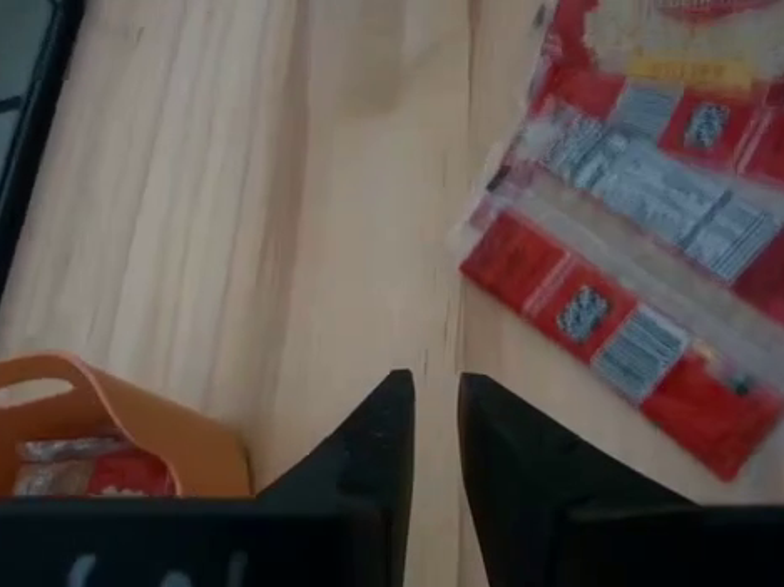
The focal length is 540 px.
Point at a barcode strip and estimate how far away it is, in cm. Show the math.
Location: (641, 353)
Endpoints: (614, 385), (667, 321)
Span in the image = sqrt((667 - 614)^2 + (385 - 321)^2) = 83 px
Physical span ≈ 4.1 cm
Distance from the camera = focal length * physical span / span in the image = 540 * 4.1 / 83 = 26.7 cm
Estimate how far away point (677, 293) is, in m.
0.265
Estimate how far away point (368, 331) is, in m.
0.318
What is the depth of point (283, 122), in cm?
39.4
